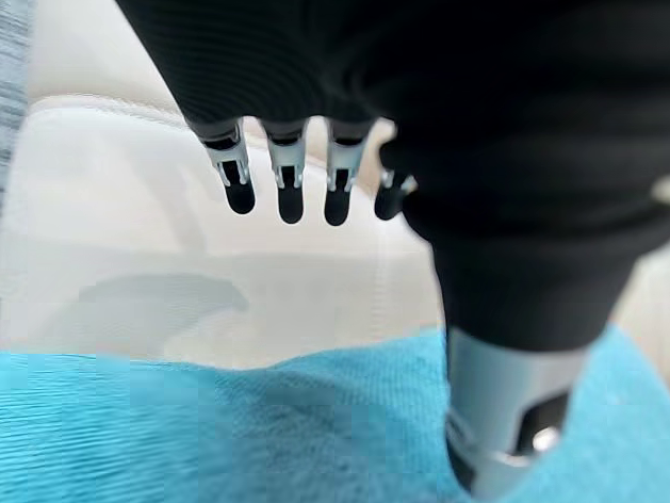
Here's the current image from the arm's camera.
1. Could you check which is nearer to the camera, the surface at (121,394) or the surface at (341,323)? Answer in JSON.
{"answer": "surface at (121,394)"}
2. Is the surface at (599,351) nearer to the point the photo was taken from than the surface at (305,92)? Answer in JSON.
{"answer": false}
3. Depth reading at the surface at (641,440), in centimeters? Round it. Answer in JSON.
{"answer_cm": 13}
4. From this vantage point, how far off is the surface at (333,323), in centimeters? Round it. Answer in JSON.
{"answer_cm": 23}
